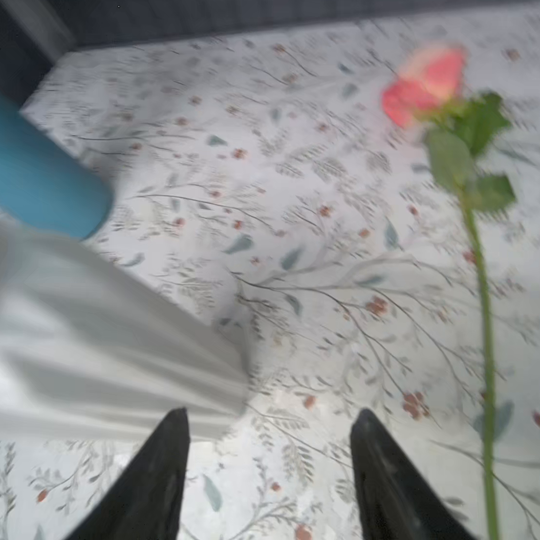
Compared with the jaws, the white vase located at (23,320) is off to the left.
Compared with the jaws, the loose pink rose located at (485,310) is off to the right.
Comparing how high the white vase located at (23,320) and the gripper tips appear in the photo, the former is higher.
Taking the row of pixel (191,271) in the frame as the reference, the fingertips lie below it.
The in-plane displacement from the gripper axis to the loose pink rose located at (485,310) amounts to 171 mm right and 75 mm down.
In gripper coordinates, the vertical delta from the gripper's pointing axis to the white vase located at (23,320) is 16 mm up.
